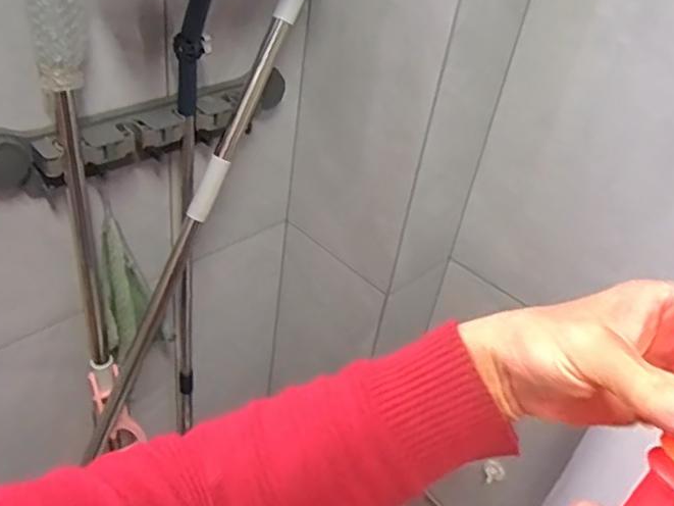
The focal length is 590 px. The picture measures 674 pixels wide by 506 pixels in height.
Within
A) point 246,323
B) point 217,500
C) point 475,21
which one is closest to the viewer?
point 217,500

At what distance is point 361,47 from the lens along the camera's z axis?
80.8 centimetres

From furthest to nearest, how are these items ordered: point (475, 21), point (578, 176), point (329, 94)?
point (329, 94) → point (578, 176) → point (475, 21)

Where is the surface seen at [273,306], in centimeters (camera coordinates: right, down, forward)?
(-12.6, 10.3, 115.5)

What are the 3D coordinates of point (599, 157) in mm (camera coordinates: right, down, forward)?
(323, -122, 773)

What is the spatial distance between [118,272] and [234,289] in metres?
0.32

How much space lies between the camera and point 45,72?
56.1 centimetres

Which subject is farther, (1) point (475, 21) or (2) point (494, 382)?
(1) point (475, 21)

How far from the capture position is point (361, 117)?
862 mm

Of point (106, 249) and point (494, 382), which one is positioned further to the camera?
point (106, 249)

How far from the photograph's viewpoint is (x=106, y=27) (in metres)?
0.62

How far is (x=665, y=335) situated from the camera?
0.29 meters

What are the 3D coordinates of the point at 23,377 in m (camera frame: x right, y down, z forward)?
(-0.469, 0.187, 0.848)

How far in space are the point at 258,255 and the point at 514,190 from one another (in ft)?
1.49

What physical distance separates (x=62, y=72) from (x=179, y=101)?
163 mm

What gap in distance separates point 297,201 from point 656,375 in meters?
0.81

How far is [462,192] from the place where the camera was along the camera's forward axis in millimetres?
929

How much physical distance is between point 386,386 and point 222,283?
29.78 inches

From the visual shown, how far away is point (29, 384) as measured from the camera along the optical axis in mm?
865

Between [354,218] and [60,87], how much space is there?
504mm

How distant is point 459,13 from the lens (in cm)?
68.1

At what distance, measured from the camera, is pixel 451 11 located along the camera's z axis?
0.68m

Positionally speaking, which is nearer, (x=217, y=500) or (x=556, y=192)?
(x=217, y=500)
